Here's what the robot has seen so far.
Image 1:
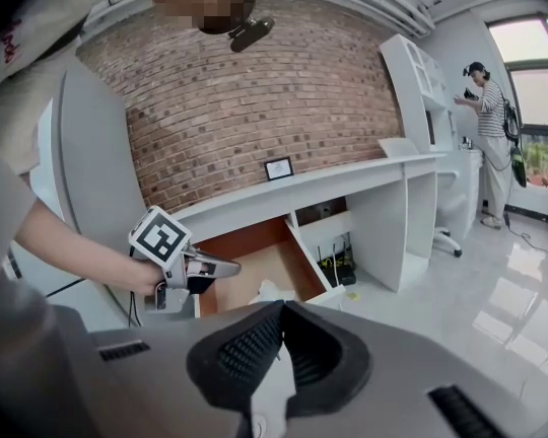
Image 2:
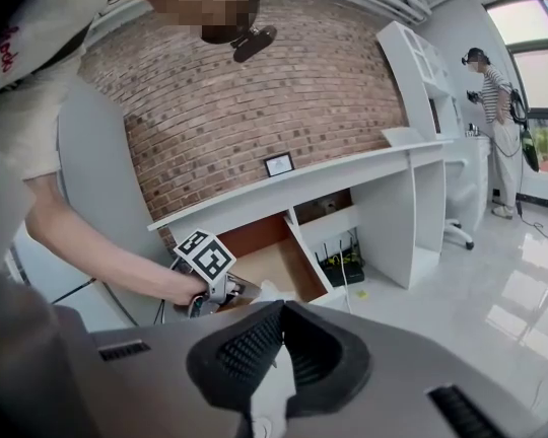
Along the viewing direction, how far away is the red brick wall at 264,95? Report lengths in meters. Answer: ~0.800 m
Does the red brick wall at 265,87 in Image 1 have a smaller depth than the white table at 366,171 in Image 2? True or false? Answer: False
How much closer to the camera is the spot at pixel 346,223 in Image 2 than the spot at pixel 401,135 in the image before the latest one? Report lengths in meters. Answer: 0.218 m
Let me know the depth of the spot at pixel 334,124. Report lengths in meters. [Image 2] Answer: ~0.919 m
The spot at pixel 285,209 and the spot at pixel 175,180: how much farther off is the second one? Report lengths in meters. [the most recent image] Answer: ~0.408 m
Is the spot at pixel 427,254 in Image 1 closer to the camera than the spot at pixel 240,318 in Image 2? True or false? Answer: False
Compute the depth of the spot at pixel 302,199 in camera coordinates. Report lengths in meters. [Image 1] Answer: ~0.430 m
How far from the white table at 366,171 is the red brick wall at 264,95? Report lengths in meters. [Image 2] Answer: ~0.792 m
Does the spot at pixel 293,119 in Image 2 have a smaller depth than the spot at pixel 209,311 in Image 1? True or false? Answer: False
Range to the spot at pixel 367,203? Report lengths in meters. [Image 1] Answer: ~0.754 m
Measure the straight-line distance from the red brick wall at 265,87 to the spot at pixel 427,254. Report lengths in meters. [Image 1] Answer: ~1.485 m
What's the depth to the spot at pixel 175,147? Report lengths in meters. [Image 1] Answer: ~0.772 m
